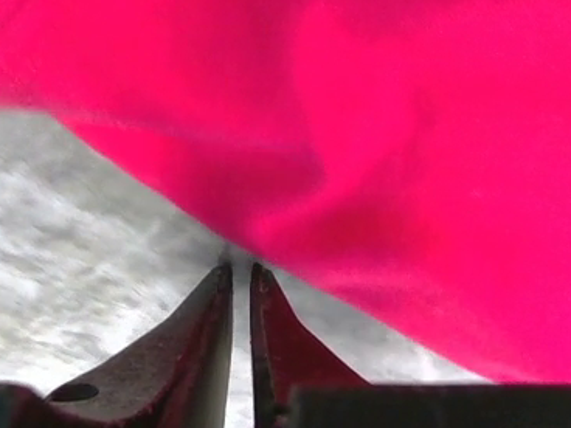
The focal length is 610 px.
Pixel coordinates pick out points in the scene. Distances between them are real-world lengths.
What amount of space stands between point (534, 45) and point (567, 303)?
7.5cm

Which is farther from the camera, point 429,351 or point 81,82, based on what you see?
point 429,351

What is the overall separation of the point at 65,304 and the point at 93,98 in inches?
2.38

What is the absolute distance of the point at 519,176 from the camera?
13.7 cm

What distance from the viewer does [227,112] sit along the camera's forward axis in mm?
122

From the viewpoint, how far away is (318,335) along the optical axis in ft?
0.54

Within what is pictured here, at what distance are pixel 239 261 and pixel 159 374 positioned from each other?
0.216 feet

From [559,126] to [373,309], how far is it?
0.198 ft

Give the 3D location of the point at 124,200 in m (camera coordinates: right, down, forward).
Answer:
(-0.036, -0.003, 0.136)

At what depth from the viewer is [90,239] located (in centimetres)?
14.1

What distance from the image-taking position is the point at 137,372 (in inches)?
3.28

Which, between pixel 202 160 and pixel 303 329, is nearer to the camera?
pixel 303 329

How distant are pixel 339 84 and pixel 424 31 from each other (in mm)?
19

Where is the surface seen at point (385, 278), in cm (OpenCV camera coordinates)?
(2.4, 1.5, 14.7)

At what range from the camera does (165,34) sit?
113 millimetres

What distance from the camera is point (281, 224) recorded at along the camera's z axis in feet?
0.45

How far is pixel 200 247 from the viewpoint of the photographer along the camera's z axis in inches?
5.71

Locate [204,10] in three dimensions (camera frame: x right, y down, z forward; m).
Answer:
(-0.015, -0.038, 0.112)

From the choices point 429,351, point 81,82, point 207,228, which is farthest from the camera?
point 429,351

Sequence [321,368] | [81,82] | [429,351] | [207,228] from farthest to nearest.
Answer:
1. [429,351]
2. [207,228]
3. [81,82]
4. [321,368]

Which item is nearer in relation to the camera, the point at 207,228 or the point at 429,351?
the point at 207,228

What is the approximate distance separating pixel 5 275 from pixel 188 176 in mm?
55

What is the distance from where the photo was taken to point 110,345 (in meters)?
0.16
